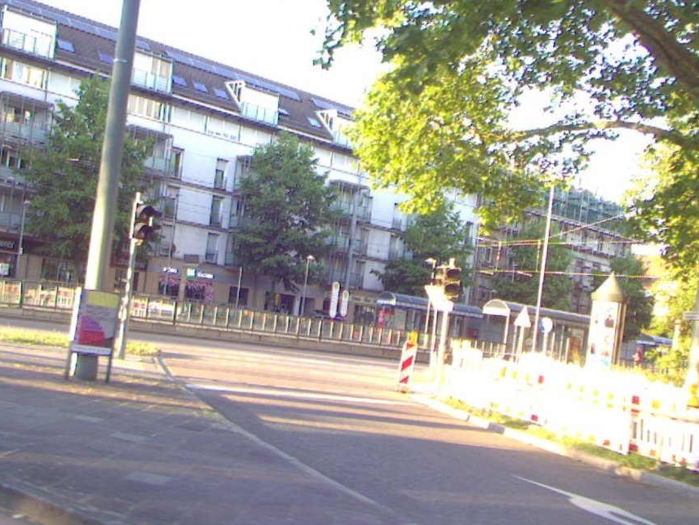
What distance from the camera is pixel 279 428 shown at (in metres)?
10.5

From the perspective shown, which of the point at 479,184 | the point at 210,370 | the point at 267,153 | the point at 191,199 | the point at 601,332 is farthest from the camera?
the point at 267,153

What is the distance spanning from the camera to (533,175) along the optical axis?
23063 millimetres

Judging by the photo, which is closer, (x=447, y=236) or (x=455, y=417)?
(x=455, y=417)

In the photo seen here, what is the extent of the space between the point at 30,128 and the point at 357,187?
90.2ft

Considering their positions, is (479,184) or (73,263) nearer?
(479,184)

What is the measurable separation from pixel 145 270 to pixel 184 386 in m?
45.1

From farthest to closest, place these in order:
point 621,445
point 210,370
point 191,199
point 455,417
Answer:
point 191,199 → point 210,370 → point 455,417 → point 621,445

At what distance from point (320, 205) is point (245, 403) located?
48191mm

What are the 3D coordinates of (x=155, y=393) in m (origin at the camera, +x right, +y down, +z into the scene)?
(-2.78, 1.79, 11.24)

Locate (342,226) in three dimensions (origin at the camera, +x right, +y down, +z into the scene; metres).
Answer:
(-0.65, -2.94, 69.62)

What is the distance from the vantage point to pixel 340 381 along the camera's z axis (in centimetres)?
2058

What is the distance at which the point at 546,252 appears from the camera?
77.7 meters

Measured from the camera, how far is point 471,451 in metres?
11.1

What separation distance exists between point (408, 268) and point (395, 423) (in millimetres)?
55140

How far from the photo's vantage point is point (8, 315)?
88.0 ft

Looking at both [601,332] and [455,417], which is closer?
[455,417]

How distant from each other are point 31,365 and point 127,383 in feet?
5.38

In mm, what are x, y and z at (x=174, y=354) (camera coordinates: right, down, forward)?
(-4792, 2441, 21683)

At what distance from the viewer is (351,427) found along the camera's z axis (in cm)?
1170

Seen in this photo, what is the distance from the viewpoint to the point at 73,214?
47.2 m

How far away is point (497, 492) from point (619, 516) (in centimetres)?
120

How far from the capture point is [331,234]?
191 ft
